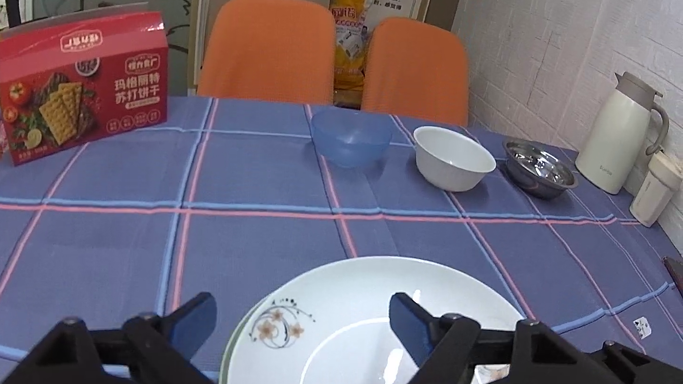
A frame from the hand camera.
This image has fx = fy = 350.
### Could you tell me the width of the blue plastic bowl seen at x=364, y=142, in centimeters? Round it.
9

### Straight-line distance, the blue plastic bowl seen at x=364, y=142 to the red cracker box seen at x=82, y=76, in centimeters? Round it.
35

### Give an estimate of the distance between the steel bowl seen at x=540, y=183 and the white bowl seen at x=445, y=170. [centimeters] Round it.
18

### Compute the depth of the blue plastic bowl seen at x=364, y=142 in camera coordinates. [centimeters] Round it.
43

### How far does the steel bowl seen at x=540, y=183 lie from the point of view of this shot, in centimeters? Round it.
43

